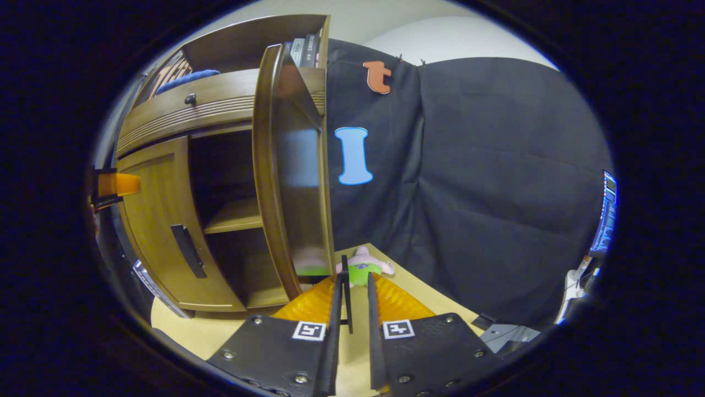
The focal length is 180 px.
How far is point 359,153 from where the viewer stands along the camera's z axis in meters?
0.855

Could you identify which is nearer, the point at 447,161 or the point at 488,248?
the point at 488,248

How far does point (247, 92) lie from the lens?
231mm

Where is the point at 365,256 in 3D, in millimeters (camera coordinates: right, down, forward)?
(50, 253, 710)

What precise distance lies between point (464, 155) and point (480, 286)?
2.940ft

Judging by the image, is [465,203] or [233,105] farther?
[465,203]

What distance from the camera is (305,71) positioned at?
0.275 metres

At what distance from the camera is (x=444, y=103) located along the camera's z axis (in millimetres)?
824

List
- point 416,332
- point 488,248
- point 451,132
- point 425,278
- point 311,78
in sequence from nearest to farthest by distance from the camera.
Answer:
point 416,332 < point 311,78 < point 488,248 < point 451,132 < point 425,278

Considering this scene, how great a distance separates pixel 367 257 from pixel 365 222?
352 mm

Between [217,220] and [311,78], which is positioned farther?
[217,220]

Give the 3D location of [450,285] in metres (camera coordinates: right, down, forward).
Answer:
(0.665, 0.639, 0.958)

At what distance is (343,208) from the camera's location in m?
0.901

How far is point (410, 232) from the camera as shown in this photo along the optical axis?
4.003 feet

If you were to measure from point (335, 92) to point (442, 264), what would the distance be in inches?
51.90

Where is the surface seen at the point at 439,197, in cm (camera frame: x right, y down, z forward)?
(52.7, -3.5, 100.1)

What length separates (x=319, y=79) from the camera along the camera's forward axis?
295 millimetres

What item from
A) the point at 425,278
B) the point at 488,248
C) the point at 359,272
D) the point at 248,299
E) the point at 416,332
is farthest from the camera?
the point at 425,278

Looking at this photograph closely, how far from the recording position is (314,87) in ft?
0.969

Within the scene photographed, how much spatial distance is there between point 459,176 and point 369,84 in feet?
2.533

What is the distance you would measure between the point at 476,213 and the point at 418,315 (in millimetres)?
960

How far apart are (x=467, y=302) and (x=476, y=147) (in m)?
1.105

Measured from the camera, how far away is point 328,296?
106mm
